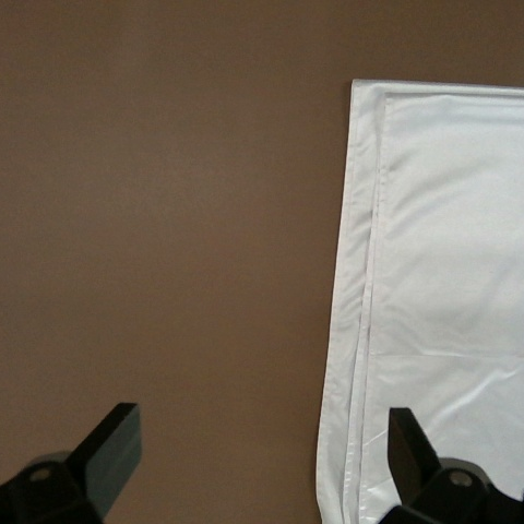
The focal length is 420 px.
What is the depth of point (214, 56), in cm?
55.8
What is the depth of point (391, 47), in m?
0.551
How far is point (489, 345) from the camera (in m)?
0.593
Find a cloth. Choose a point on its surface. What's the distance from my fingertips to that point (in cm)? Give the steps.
Where the fingertips would meet: pixel (265, 426), depth ≈ 16.4 cm
Cloth: pixel (486, 300), depth ≈ 58.6 cm
Forward = object depth − fingertip depth = 58.6 − 16.4 = 42.2 cm
Right of the fingertips ≈ 28.1 cm
Down from the fingertips ≈ -1.5 cm
Distance = √(forward² + right² + down²) = √(42.2² + 28.1² + (-1.5)²) = 50.7 cm
